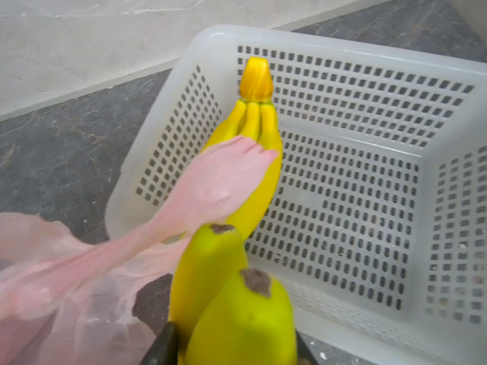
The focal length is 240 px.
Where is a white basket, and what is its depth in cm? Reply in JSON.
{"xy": [413, 236], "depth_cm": 27.9}
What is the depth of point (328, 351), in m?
0.26
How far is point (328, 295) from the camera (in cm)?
26.9
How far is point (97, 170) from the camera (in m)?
0.36
